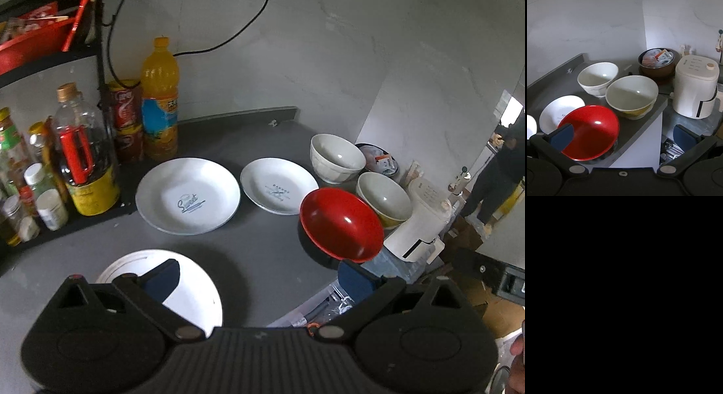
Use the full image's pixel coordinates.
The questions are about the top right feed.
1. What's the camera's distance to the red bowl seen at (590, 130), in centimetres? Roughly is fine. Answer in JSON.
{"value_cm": 42}
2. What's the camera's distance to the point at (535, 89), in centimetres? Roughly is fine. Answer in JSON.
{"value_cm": 63}
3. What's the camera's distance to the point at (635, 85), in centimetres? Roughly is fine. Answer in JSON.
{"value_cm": 49}
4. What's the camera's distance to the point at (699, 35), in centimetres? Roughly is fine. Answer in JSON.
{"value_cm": 79}
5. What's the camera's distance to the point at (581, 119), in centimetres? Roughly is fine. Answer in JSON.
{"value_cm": 42}
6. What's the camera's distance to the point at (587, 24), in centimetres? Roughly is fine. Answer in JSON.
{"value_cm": 71}
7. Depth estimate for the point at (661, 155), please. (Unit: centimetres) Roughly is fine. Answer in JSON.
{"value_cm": 88}
